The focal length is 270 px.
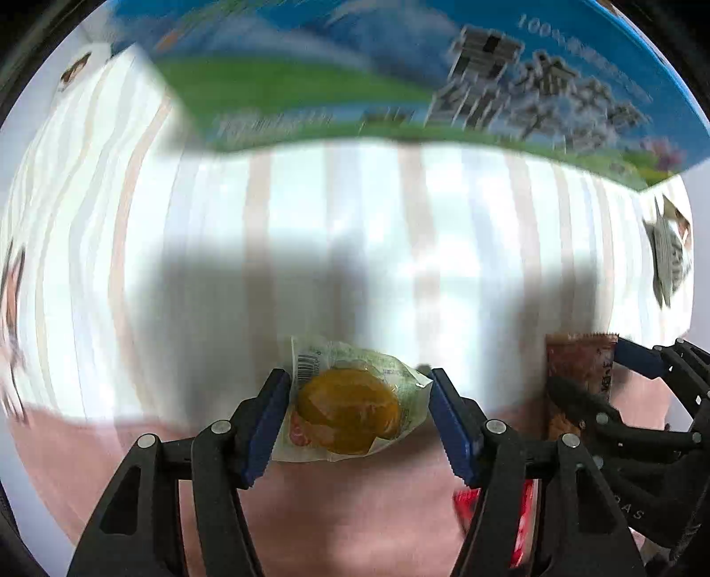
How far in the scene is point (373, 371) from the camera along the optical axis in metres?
0.105

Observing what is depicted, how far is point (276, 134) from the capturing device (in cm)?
11.6

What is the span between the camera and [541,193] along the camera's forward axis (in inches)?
4.84

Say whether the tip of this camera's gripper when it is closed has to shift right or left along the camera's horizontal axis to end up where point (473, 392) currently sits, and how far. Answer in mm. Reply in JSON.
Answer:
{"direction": "right", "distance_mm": 57}

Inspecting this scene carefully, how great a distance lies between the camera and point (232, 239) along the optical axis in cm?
11.4

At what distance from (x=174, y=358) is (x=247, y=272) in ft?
0.201

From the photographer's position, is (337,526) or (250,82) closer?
(250,82)

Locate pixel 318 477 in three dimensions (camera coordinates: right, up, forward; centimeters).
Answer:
(-2.1, -9.0, 12.0)

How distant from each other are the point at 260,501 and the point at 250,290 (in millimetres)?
118

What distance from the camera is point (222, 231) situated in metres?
0.113

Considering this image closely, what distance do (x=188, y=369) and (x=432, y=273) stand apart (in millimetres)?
128

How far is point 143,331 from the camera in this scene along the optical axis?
11.3cm

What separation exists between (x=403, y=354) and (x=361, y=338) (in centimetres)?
2.0

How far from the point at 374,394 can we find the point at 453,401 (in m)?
0.028

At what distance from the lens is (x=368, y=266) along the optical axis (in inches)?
4.69

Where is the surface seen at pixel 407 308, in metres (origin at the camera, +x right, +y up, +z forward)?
(0.022, -0.002, 0.120)

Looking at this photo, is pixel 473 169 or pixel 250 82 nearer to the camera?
pixel 250 82

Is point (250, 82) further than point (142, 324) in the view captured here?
No

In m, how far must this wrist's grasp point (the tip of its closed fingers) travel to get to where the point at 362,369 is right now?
0.026

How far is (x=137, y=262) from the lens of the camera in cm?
10.8

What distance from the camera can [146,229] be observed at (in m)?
0.108

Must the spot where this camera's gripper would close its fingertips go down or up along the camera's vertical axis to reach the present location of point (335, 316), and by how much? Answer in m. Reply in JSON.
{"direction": "up", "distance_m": 0.029}

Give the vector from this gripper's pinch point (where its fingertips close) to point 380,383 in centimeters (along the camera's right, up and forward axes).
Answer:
(0.9, 0.4, -3.1)

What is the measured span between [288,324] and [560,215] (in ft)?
0.536

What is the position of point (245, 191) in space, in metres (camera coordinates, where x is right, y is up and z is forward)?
(-0.054, 0.053, 0.115)
